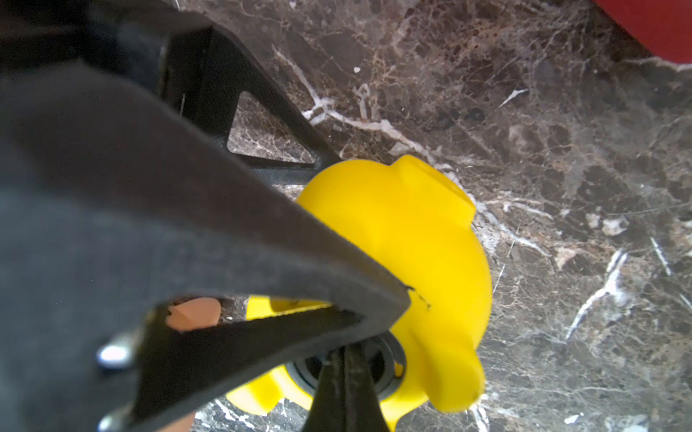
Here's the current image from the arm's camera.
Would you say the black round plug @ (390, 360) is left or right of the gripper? right
